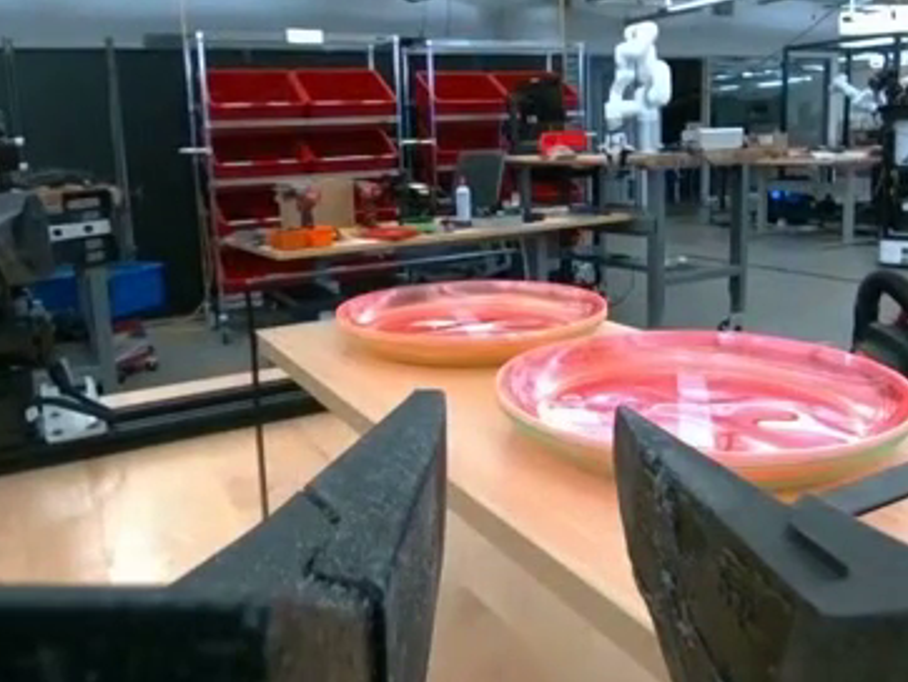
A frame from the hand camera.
claw tip to the pink plate at x=783, y=404 distance (centimeters): 24.2
